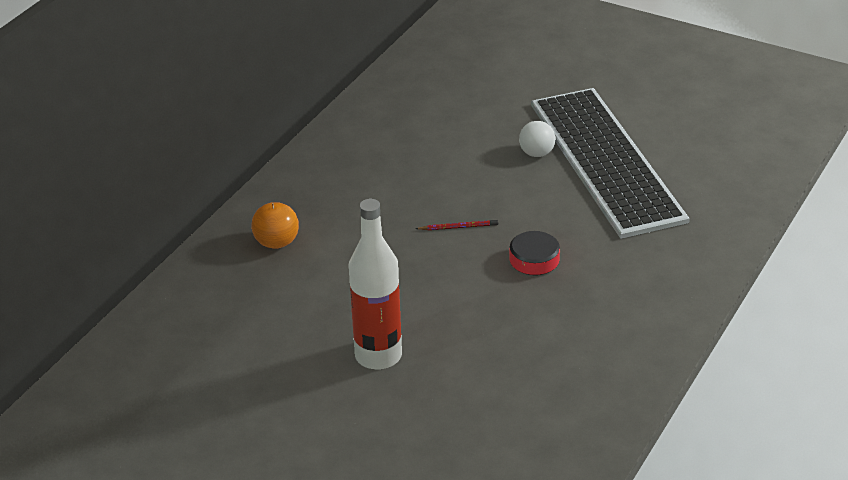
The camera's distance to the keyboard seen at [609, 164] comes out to two hundred ninety-four centimetres.
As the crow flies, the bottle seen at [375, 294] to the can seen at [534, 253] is thirty-seven centimetres.
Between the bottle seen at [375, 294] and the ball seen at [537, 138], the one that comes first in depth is the bottle.
